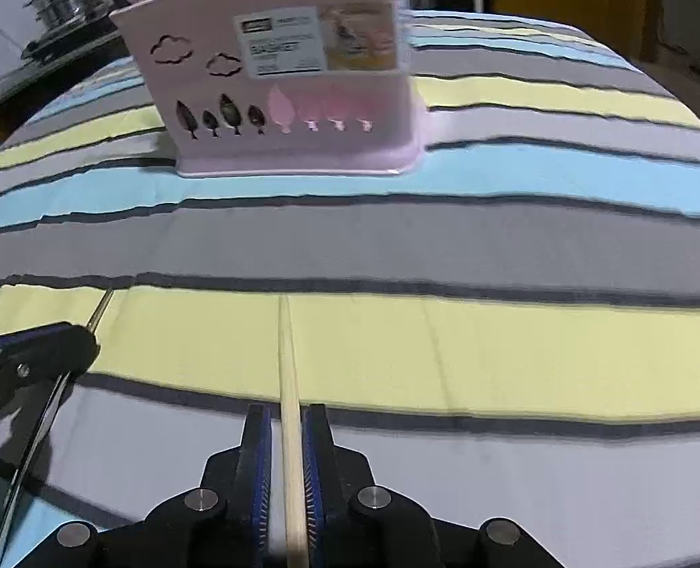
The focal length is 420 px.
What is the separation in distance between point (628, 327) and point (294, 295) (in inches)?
5.21

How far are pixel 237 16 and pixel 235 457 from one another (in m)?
0.17

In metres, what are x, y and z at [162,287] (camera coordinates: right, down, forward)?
(-0.082, 0.001, 0.170)

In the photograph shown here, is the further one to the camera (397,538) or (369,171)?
(369,171)

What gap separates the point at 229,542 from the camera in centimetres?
6.5

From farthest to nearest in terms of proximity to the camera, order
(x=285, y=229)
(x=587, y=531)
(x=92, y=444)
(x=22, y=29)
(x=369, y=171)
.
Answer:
(x=22, y=29), (x=369, y=171), (x=285, y=229), (x=92, y=444), (x=587, y=531)

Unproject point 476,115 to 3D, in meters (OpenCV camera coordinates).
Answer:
(0.081, -0.104, 0.235)

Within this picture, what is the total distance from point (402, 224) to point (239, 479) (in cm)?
12.7

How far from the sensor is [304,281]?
16.4 cm

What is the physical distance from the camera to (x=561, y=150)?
0.662 feet

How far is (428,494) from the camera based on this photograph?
108 mm

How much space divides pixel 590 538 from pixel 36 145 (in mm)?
507

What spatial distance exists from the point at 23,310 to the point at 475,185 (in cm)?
24.2

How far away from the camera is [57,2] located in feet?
2.82

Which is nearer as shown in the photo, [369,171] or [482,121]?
[369,171]

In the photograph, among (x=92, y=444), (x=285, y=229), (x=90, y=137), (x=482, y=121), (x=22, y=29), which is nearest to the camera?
(x=92, y=444)

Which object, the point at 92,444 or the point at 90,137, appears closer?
the point at 92,444

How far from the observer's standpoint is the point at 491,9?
1231 mm

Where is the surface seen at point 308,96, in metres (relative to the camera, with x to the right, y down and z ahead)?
(-0.017, -0.089, 0.182)

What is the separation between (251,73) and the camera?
6.92 inches

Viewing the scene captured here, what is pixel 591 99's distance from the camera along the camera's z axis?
0.792 feet

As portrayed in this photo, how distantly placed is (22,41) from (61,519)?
1883 mm

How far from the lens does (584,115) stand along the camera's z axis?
0.23 meters
